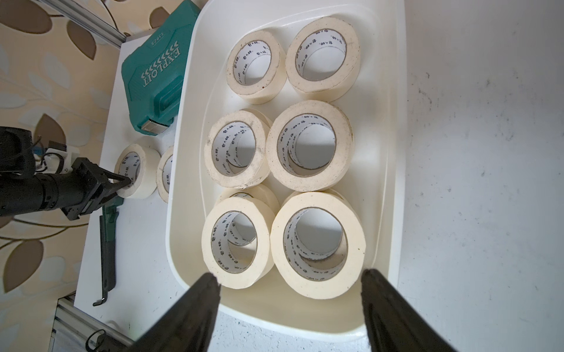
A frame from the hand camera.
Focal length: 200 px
[INFO] L/R of the box at pixel (x=188, y=182) w.r.t. gripper: left
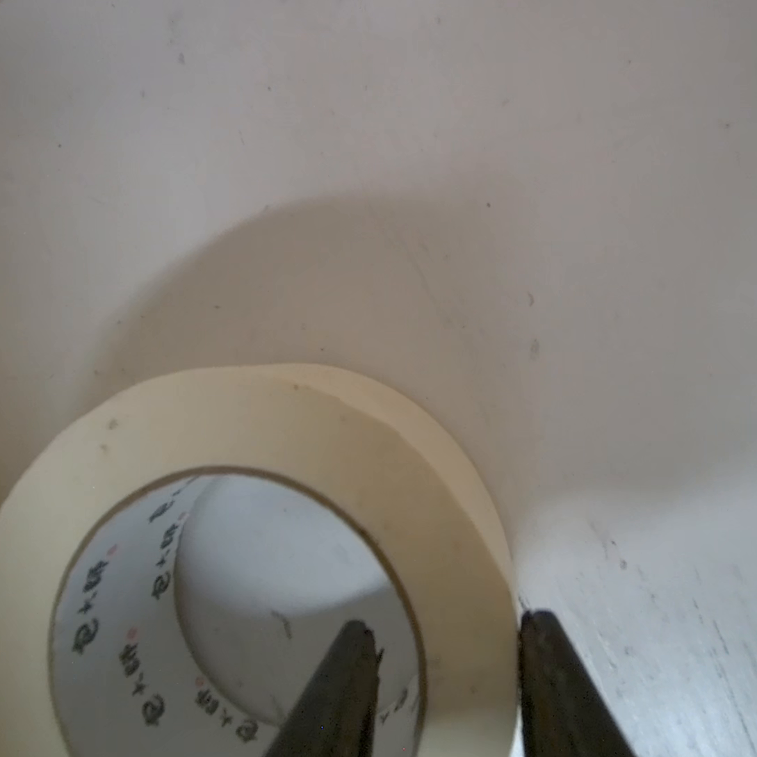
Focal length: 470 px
[INFO] L/R of the roll at pixel (x=267, y=420) w.r.t. gripper: left
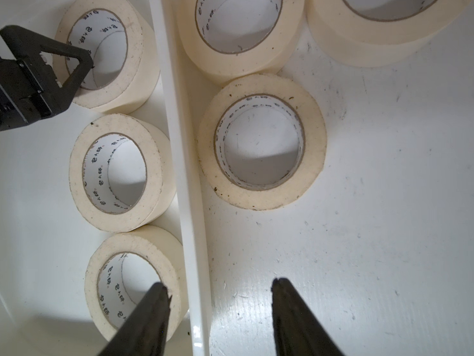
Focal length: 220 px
[INFO] L/R of the box at pixel (x=198, y=273) w.r.t. gripper: left
